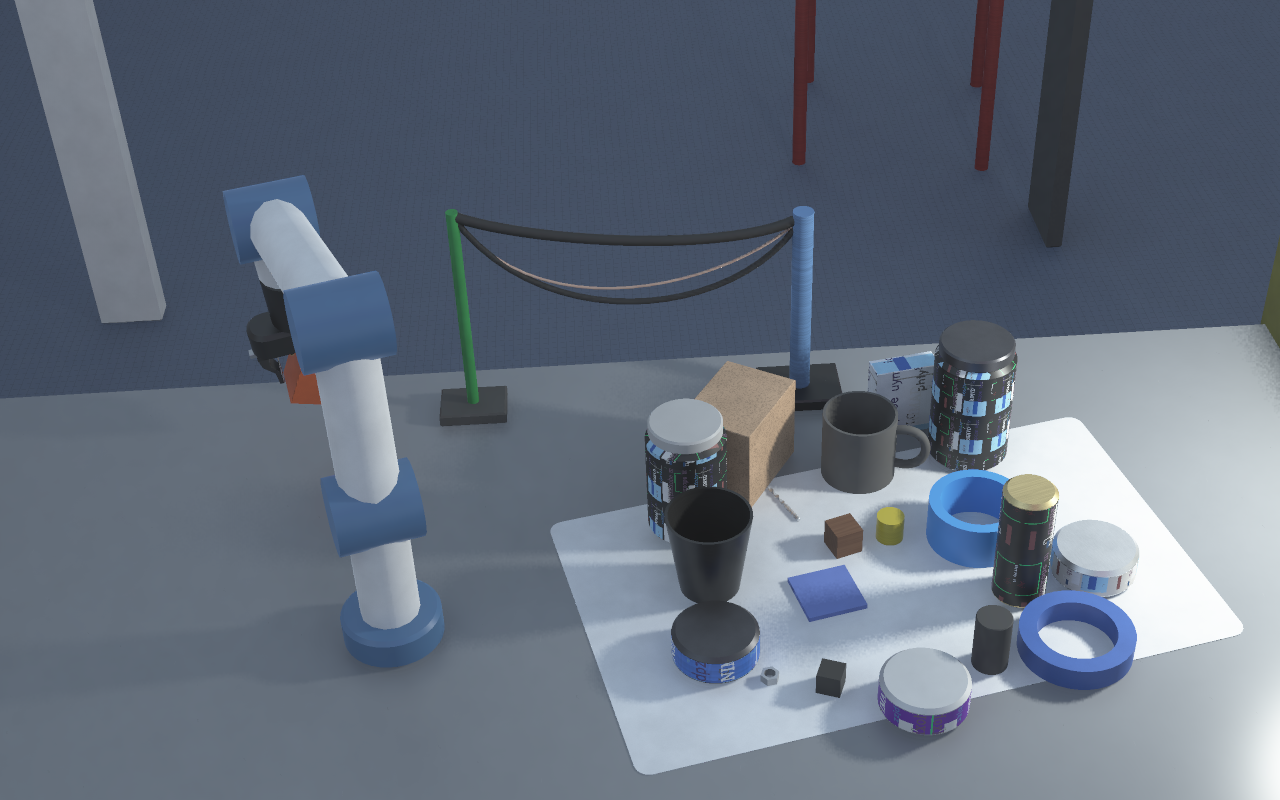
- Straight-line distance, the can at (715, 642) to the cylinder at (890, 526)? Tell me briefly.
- Straight line: 0.8 feet.
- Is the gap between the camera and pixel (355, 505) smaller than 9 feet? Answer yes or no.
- Yes
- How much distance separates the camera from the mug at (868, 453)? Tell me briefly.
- I'd estimate 6.0 feet.
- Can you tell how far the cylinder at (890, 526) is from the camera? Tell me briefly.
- Approximately 5.8 feet.
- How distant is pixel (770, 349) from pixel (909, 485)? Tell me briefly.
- approx 4.2 feet
